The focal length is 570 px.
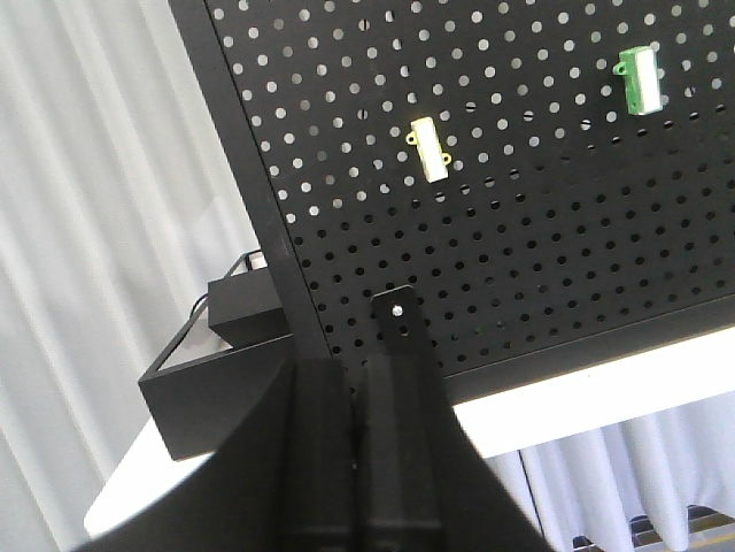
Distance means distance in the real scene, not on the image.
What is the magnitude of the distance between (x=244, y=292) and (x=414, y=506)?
0.380 metres

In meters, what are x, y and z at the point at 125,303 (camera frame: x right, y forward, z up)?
(-0.454, 1.130, -0.101)

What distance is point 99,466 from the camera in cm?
121.3

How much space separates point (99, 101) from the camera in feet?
3.507

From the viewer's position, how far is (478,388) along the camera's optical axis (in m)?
0.393

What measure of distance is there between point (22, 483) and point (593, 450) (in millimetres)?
1203

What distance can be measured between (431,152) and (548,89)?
8.1 centimetres

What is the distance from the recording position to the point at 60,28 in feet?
3.423

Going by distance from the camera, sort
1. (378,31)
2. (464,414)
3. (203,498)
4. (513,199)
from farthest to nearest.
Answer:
(464,414) → (513,199) → (378,31) → (203,498)

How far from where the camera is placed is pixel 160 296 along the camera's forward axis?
1180mm

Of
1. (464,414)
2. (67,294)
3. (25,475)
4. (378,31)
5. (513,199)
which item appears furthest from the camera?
(25,475)

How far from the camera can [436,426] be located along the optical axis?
0.290ft

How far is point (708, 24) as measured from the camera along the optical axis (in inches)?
13.24

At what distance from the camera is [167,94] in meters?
1.127

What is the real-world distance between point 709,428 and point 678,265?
102.0cm

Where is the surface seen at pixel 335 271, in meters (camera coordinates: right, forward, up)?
(-0.013, 0.373, -0.013)

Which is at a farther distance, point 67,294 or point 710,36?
point 67,294

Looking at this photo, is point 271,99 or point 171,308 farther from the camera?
point 171,308

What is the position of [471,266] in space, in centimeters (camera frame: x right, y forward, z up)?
(7.6, 37.2, -0.9)

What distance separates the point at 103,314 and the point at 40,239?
188mm

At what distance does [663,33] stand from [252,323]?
33.0 cm

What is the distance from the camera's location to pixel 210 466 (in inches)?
3.04
